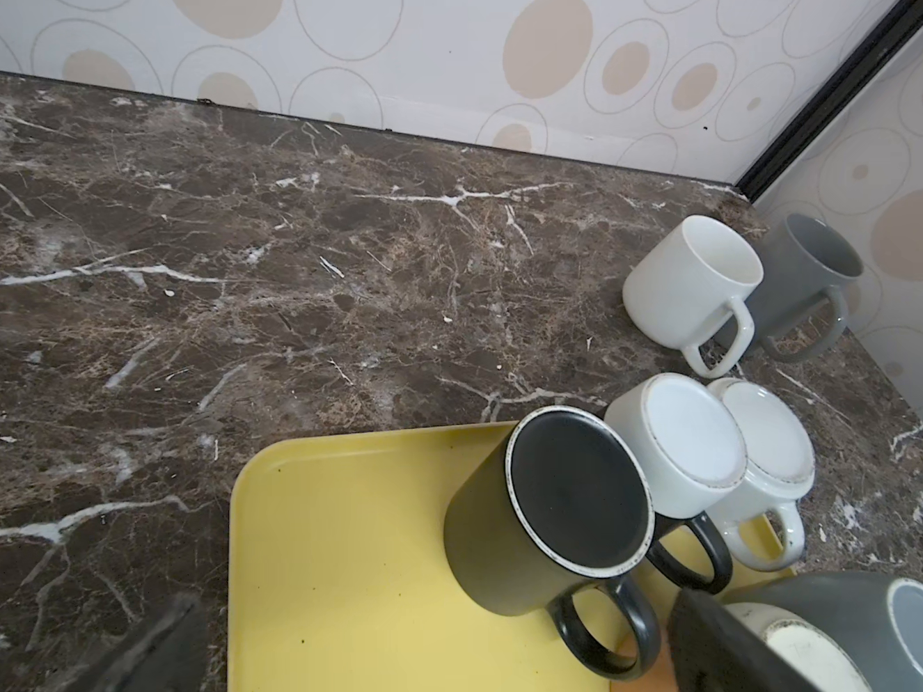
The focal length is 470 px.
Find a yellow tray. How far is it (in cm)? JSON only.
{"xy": [378, 677], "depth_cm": 24.2}
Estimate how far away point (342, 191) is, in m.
0.439
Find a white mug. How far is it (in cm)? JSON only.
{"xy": [698, 274], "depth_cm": 39.7}
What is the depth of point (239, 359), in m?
0.317
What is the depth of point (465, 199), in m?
0.488
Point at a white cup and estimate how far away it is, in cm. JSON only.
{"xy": [782, 459], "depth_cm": 29.8}
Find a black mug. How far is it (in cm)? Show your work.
Pixel: (550, 518)
Opposite edges: (536, 609), (628, 450)
Size in pixels = √((628 - 536)² + (609 - 450)²) = 184 px
Real size ≈ 9.1 cm
Distance = focal length · real size / size in pixels = 470 · 9.1 / 184 = 23.2 cm
